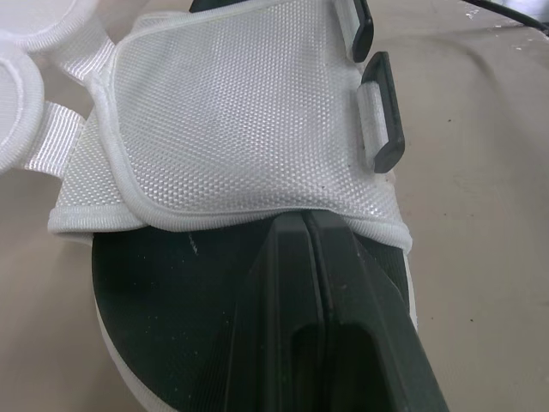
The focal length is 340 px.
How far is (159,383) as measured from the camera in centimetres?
8.5

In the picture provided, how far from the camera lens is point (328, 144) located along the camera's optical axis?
3.93 inches

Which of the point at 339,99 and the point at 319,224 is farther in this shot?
the point at 339,99

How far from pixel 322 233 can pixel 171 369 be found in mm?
54

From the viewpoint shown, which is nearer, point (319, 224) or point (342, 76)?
point (319, 224)

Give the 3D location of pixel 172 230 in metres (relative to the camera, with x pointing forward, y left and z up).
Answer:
(0.098, 0.030, -0.007)

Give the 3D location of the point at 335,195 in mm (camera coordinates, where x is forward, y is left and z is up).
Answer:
(91, -16, 3)

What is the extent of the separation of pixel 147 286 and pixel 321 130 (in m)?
0.070

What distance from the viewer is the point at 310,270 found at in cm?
6.3

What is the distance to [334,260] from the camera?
6.5 centimetres

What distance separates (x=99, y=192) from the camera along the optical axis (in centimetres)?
10.6

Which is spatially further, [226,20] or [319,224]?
[226,20]

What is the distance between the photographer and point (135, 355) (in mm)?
90

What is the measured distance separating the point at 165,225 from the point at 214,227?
0.56 inches

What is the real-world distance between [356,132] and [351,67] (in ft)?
0.098

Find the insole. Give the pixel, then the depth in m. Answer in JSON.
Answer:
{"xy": [171, 292], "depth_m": 0.097}

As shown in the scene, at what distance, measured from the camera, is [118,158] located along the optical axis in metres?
0.105

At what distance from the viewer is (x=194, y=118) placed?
0.110 m
